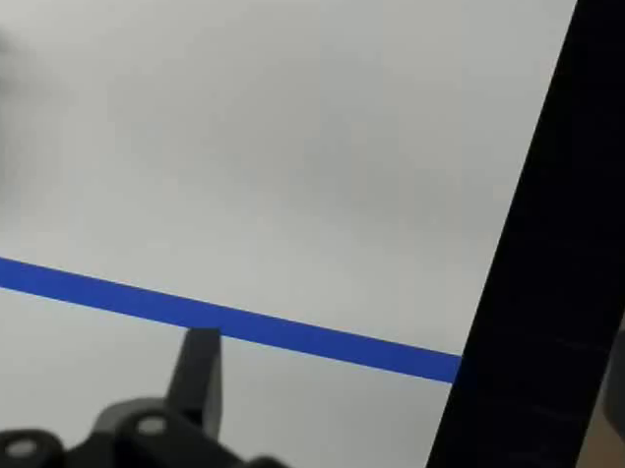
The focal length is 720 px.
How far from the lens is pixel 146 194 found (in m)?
0.518

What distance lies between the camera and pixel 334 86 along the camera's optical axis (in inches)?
19.72

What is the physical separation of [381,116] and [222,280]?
0.542 ft

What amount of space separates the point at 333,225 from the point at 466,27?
0.160m

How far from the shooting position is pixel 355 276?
0.537 metres

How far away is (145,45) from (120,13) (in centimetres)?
2.6

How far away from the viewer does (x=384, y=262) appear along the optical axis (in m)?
0.534

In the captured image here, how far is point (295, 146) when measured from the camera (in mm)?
511

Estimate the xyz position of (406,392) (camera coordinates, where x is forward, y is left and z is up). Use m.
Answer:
(0.561, -0.073, -0.124)

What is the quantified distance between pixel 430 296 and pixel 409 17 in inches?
7.81

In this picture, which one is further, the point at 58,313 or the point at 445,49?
the point at 58,313

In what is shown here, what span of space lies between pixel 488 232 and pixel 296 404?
0.197 metres

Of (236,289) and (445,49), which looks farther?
(236,289)

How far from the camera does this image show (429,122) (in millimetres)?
508

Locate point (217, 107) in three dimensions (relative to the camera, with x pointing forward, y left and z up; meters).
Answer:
(0.503, 0.066, 0.087)

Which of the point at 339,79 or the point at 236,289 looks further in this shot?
the point at 236,289

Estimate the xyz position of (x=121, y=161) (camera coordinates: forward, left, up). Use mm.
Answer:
(511, 136, 51)

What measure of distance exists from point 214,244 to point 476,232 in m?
0.191

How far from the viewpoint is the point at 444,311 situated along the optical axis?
0.545 metres

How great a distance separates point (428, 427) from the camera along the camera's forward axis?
570 mm

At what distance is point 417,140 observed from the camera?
1.678ft
